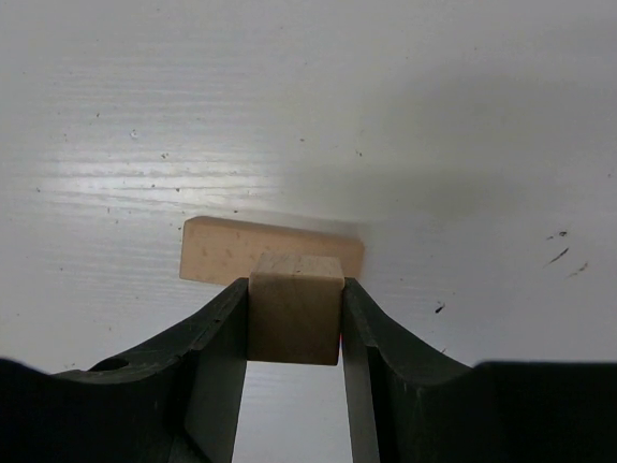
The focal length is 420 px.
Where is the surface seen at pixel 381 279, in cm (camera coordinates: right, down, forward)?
(3.9, 2.6, 22.2)

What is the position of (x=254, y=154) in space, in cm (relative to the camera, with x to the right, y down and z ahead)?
(-2.7, -3.9, 21.3)

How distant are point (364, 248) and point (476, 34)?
0.12m

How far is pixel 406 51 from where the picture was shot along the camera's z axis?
0.667ft

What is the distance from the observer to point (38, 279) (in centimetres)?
22.8

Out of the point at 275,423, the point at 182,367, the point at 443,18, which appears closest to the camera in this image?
the point at 182,367

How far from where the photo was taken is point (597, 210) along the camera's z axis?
21.3 centimetres

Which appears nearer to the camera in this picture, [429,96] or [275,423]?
[429,96]

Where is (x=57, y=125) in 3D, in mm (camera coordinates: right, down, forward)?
(-128, -54, 214)

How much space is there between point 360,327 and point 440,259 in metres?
0.14

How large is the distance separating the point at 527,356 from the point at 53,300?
262 mm

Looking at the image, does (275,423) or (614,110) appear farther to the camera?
(275,423)

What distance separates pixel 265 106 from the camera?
0.687 feet

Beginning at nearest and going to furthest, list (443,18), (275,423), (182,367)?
(182,367), (443,18), (275,423)

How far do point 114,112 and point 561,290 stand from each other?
250 millimetres

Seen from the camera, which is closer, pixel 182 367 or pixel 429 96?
pixel 182 367

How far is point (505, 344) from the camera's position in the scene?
227 millimetres

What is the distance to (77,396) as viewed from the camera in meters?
0.04

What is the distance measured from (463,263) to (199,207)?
0.14 m

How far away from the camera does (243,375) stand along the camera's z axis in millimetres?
129

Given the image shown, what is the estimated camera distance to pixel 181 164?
0.706ft

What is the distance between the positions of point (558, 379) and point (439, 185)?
0.624ft

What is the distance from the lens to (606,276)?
0.22 meters
